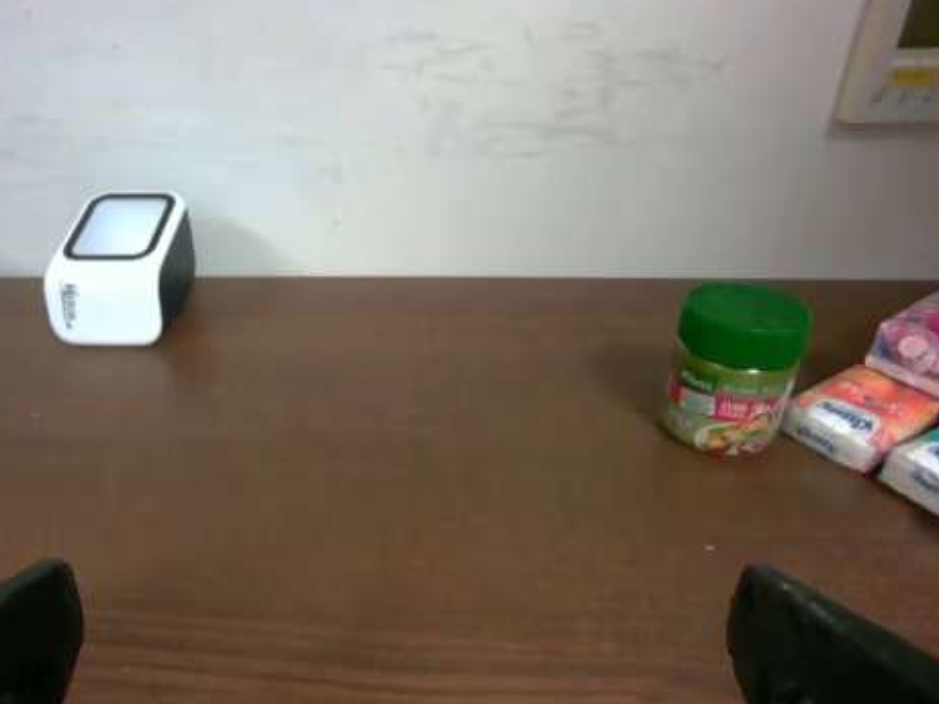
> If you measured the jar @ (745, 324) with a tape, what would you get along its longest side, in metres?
Roughly 0.099 metres
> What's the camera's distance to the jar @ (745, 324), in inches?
Roughly 13.8 inches
